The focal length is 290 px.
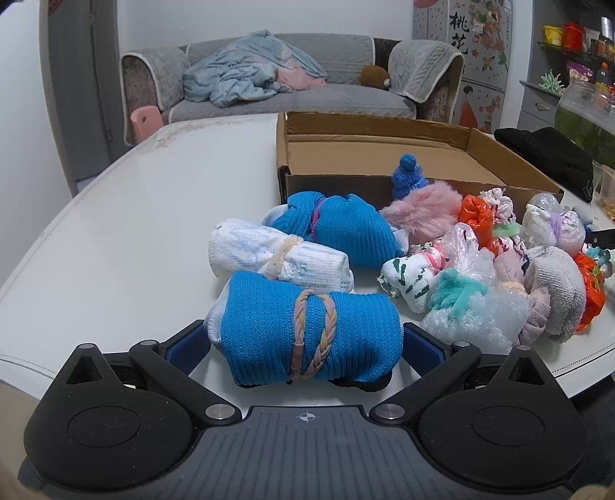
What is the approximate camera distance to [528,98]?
108.3cm

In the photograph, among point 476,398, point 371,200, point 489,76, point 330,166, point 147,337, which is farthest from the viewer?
point 489,76

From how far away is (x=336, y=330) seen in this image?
0.112 meters

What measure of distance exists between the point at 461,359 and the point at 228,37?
203.3 cm

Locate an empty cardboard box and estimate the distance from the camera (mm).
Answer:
(377, 154), 372 mm

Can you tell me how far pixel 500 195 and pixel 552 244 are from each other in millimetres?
62

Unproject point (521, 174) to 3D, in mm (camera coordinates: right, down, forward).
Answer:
(288, -116, 295)

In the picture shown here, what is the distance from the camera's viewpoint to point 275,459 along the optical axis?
4.5cm

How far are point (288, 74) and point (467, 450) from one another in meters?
1.606

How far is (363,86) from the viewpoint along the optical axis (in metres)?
1.431

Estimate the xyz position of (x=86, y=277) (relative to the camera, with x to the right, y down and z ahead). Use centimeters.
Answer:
(-18.7, 1.4, 19.0)

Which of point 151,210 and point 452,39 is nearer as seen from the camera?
point 151,210

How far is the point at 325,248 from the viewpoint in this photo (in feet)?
0.509

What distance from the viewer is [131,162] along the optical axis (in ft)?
1.280

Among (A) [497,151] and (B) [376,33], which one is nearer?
(A) [497,151]

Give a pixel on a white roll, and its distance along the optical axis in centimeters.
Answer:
(277, 260), 15.1 centimeters

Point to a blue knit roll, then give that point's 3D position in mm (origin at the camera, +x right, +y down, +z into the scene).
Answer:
(308,337), at (0, 31, 113)

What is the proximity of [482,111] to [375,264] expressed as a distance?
1.802 meters

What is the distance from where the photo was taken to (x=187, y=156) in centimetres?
38.8

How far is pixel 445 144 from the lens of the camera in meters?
0.422
